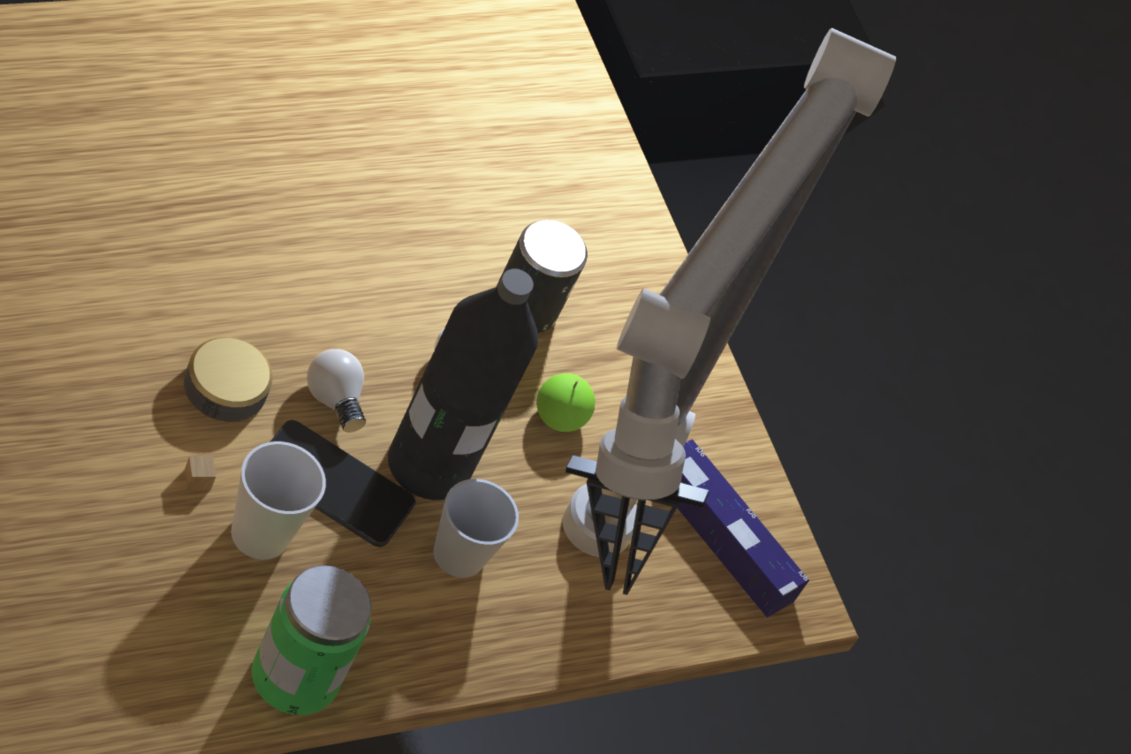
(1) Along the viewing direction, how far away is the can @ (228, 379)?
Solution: 9 feet
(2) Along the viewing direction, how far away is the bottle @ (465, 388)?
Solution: 9 feet
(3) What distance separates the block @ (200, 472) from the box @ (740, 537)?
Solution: 2 feet
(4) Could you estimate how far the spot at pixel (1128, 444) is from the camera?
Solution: 15 feet
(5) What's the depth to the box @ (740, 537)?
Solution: 10 feet
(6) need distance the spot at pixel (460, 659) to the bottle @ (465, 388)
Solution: 1 foot
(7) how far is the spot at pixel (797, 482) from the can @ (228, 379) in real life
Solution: 5 feet
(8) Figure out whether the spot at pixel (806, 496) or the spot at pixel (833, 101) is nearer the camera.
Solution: the spot at pixel (833, 101)
